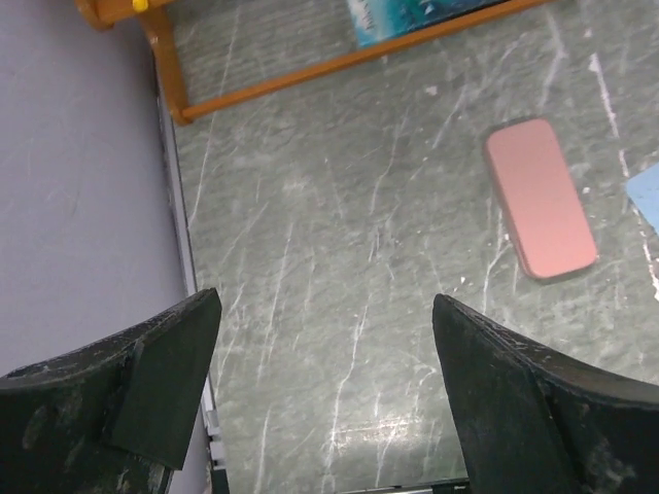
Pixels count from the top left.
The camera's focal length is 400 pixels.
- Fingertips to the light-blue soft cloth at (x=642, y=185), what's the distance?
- 44.4 centimeters
